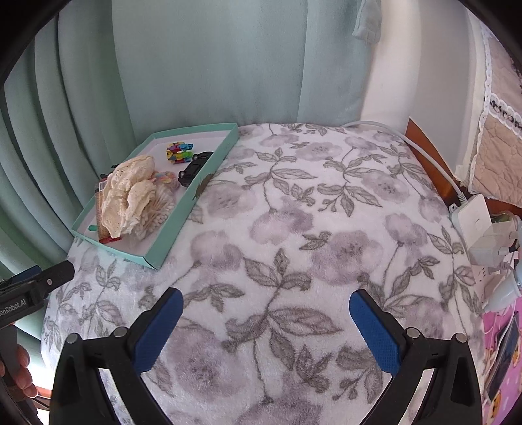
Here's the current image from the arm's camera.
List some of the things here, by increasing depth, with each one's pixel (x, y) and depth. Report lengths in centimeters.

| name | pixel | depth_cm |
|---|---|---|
| teal box | [151, 252] | 18.4 |
| black toy car | [186, 177] | 25.3 |
| colorful plastic toy | [179, 152] | 30.8 |

